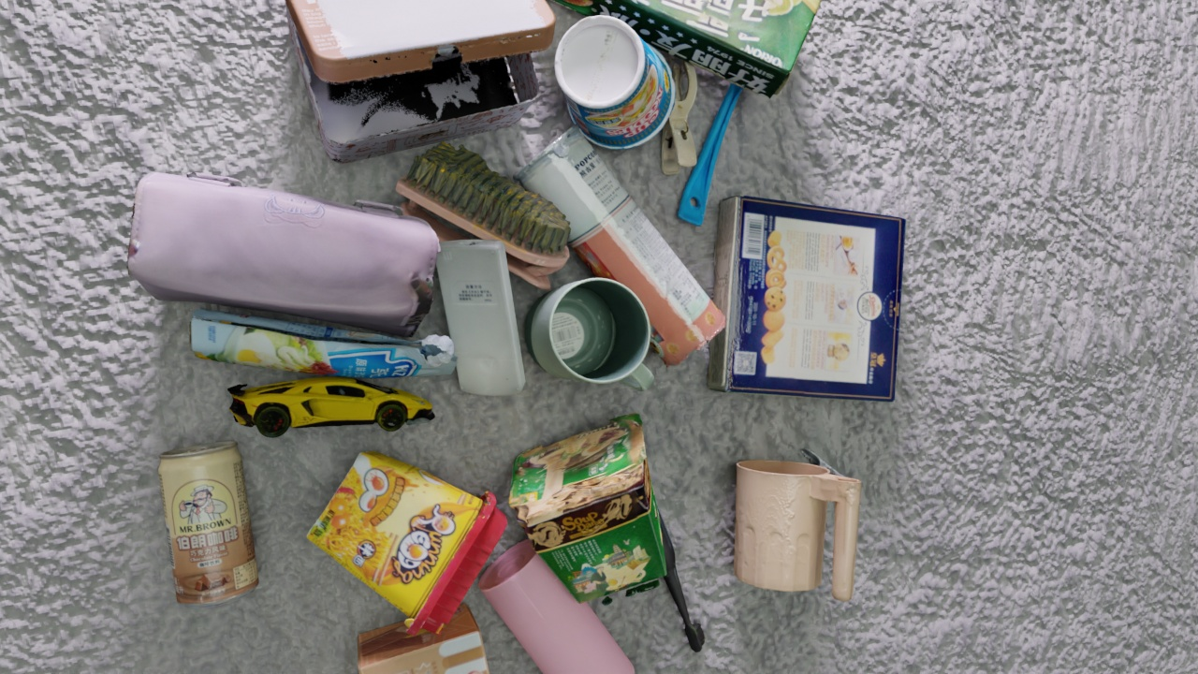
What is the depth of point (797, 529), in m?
0.725
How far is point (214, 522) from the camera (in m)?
0.623
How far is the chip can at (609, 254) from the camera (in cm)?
74.4
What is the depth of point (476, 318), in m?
0.690
